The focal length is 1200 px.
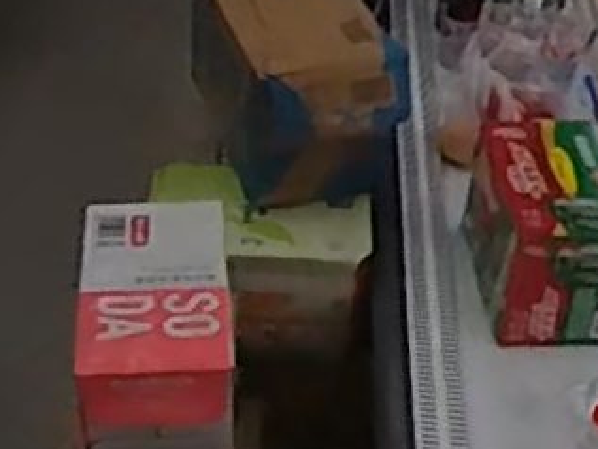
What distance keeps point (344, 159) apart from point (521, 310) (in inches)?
12.75

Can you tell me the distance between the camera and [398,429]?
1.53m

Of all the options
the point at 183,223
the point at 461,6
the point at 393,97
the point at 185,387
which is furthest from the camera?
the point at 461,6

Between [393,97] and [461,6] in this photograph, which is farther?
[461,6]

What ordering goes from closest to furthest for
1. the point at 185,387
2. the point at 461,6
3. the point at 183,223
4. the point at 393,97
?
1. the point at 185,387
2. the point at 183,223
3. the point at 393,97
4. the point at 461,6

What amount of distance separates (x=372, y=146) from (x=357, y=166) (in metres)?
0.04

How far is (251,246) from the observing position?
5.608 feet

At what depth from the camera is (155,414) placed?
136.7cm

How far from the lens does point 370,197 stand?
68.64 inches

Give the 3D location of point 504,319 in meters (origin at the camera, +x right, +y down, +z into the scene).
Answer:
(0.275, 0.127, 1.623)

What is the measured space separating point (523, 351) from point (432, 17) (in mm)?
890

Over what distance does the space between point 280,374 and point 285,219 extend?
240 millimetres

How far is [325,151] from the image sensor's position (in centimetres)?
164.4

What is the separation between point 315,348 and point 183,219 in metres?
0.39

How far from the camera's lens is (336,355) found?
1799 mm

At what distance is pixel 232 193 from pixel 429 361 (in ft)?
1.44

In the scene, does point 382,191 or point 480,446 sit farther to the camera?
point 382,191

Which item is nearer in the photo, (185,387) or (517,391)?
(185,387)

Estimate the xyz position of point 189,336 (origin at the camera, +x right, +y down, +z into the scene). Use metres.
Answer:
(-0.125, 0.128, 1.370)

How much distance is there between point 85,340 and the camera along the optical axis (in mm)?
1338

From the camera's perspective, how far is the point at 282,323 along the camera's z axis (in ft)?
5.81

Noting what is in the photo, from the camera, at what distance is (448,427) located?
4.966ft

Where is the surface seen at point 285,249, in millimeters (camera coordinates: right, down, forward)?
(-19, 36, 1693)
